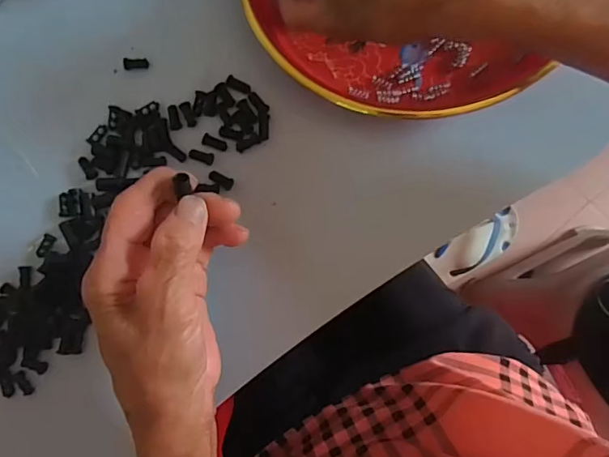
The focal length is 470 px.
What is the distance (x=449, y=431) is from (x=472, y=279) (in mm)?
685

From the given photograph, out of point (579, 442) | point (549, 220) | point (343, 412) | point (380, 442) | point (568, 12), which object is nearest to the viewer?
point (568, 12)

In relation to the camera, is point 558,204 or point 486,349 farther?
point 558,204

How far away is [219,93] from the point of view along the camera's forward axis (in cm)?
31.4

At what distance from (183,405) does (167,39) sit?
0.789ft

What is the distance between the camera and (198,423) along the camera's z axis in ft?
0.749

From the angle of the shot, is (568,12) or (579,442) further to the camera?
(579,442)

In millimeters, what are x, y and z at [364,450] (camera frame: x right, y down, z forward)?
(45, 166, 357)

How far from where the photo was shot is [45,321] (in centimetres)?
30.4

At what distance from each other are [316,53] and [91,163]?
0.551 feet

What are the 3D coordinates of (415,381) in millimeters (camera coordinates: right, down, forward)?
(91, 125, 395)

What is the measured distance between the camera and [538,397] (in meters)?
0.397

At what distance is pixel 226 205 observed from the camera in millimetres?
243

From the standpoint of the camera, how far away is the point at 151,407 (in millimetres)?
213

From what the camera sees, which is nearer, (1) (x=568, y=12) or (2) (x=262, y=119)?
(1) (x=568, y=12)

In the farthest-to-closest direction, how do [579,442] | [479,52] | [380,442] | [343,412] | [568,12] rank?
[343,412], [380,442], [479,52], [579,442], [568,12]

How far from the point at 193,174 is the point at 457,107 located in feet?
0.561

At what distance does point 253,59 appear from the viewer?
0.317 meters

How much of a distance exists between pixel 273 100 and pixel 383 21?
97mm

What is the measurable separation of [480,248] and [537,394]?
60.8 centimetres

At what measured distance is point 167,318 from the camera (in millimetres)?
208

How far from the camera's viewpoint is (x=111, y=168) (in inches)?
12.32

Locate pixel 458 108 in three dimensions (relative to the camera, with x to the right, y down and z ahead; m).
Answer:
(0.094, -0.074, 0.295)
